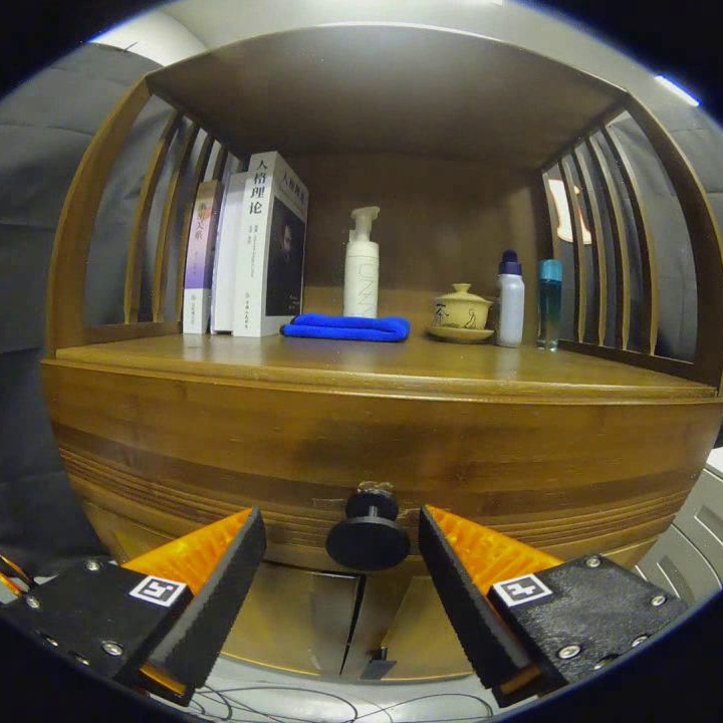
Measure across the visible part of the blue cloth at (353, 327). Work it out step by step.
Physical size: about 13.7 cm
Edges: (287, 325), (409, 329)
Size in the image = sqrt((409 - 287)^2 + (329 - 325)^2) = 122 px
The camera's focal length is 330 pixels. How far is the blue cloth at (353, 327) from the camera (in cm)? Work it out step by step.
Depth = focal length * physical size / size in the image = 330 * 13.7 / 122 = 37.1 cm
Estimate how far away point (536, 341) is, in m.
0.440
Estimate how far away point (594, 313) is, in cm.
31.3
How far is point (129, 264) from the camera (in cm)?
28.1
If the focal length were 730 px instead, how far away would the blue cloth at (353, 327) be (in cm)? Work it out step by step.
Depth = focal length * physical size / size in the image = 730 * 13.7 / 122 = 82.0 cm
